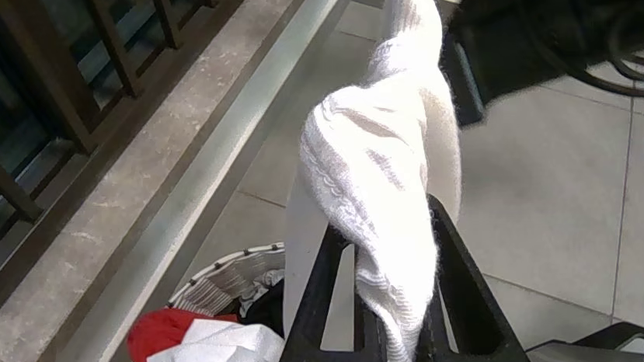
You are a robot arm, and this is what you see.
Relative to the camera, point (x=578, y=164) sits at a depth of 120 centimeters.
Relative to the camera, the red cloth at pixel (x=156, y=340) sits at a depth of 56 centimeters.
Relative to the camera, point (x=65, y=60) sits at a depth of 73 centimeters.
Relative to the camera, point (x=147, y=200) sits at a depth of 80 centimeters.
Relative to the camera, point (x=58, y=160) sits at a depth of 77 centimeters.
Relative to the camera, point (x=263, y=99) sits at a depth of 117 centimeters.
